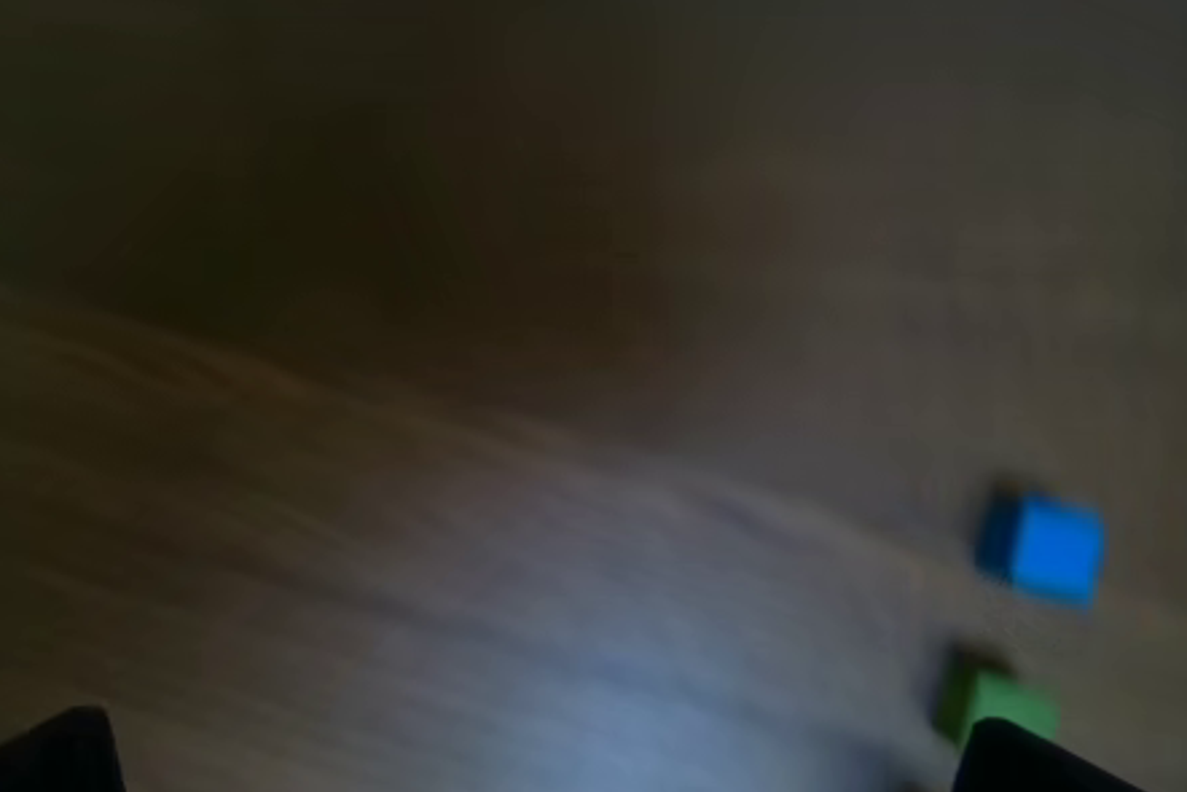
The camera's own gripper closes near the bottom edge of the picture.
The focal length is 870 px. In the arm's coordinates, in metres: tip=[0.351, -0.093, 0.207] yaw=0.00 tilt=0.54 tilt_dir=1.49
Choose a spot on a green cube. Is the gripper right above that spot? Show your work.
Green cube: pixel (997, 696)
Going straight down, the gripper lands at: (536, 591)
Gap right in the picture ~ 0.159 m
Gap up in the picture ~ -0.032 m
Picture right, in the arm's axes = (cos(yaw), sin(yaw)) = (cos(0.00), sin(0.00)) = (1.000, 0.000)
Picture up, in the arm's axes = (-sin(yaw), cos(yaw)) = (0.000, 1.000)
Move = gap right * picture right + gap up * picture up = 0.159 * (1.000, 0.000) + (-0.032) * (0.000, 1.000) = (0.159, -0.032) m
Goal = tip + move = (0.351, -0.093) + (0.159, -0.032) = (0.510, -0.125) m
Distance to move = sqrt(0.159**2 + (-0.032)**2) = 0.162 m
Lined up (within 0.02 m)? 0.162 >= 0.02, so no
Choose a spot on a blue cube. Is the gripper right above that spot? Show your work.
Blue cube: pixel (1040, 546)
Going straight down, the gripper lands at: (536, 591)
Gap right in the picture ~ 0.165 m
Gap up in the picture ~ 0.020 m
Picture right, in the arm's axes = (cos(yaw), sin(yaw)) = (cos(0.00), sin(0.00)) = (1.000, 0.000)
Picture up, in the arm's axes = (-sin(yaw), cos(yaw)) = (0.000, 1.000)
Move = gap right * picture right + gap up * picture up = 0.165 * (1.000, 0.000) + 0.020 * (0.000, 1.000) = (0.165, 0.020) m
Goal = tip + move = (0.351, -0.093) + (0.165, 0.020) = (0.516, -0.073) m
Distance to move = sqrt(0.165**2 + 0.020**2) = 0.166 m
Lined up (within 0.02 m)? 0.166 >= 0.02, so no
